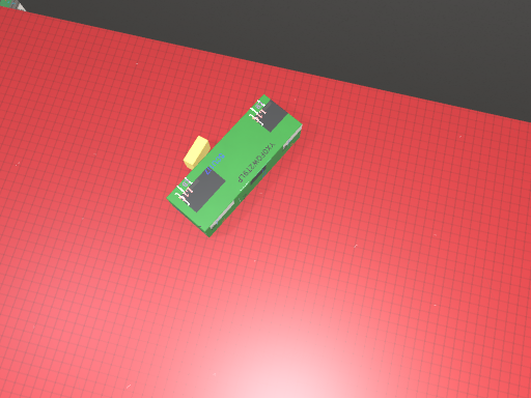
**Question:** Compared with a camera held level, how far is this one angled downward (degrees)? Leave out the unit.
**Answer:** 76

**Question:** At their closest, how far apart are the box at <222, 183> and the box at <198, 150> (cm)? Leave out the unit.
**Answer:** 1.3

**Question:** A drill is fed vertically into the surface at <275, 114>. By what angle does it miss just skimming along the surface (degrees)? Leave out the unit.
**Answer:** 90

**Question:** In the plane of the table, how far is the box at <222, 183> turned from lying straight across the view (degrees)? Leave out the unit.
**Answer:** 49

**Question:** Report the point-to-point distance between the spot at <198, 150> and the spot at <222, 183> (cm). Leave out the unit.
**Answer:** 8.5

